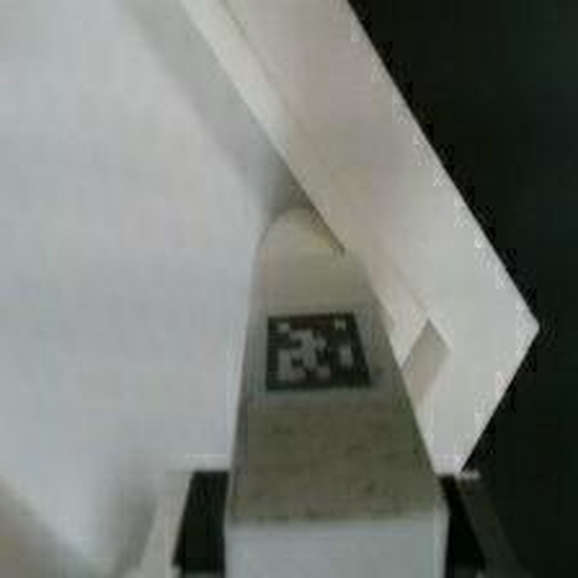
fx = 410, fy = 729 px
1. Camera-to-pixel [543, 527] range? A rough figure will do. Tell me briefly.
Maybe 0.18 m.
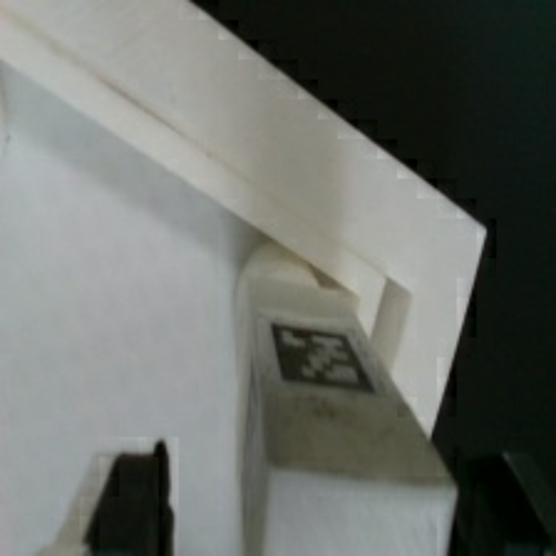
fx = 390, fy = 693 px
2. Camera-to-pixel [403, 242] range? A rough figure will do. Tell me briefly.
Maybe 0.13 m.
